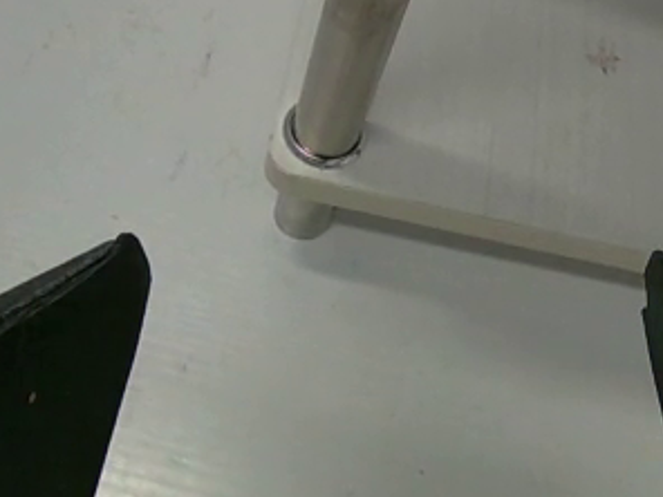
depth at point (x=581, y=27) (meters) = 0.37
distance point (x=581, y=27) to point (x=157, y=130) (meters) = 0.19
point (x=249, y=442) or point (x=213, y=1) nearer camera = point (x=249, y=442)
point (x=572, y=45) distance from point (x=249, y=442) (meters) = 0.21
sensor-to-point (x=3, y=164) distance (meters) = 0.37
